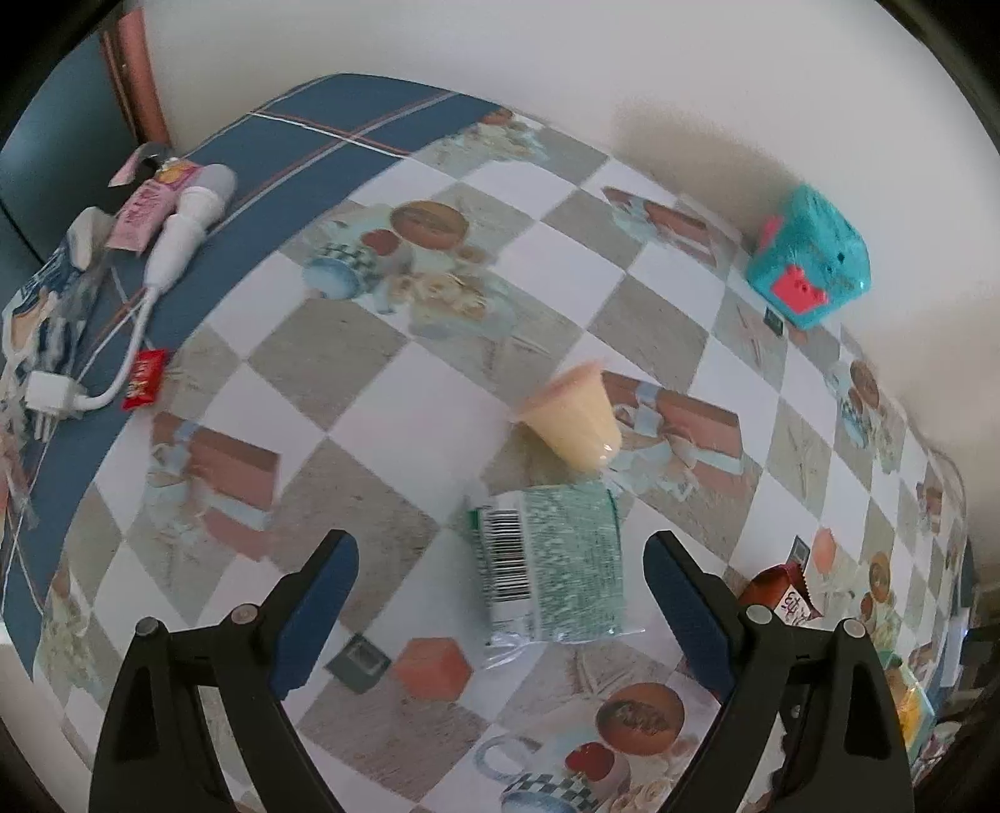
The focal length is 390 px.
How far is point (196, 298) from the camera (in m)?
0.174
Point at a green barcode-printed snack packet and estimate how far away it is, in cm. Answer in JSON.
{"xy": [554, 563], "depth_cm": 13.2}
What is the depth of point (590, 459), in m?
0.154
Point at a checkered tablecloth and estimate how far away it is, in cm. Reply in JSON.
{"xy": [375, 407], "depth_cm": 16.9}
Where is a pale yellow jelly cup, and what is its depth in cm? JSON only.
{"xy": [575, 419], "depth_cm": 14.4}
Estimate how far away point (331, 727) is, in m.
0.118
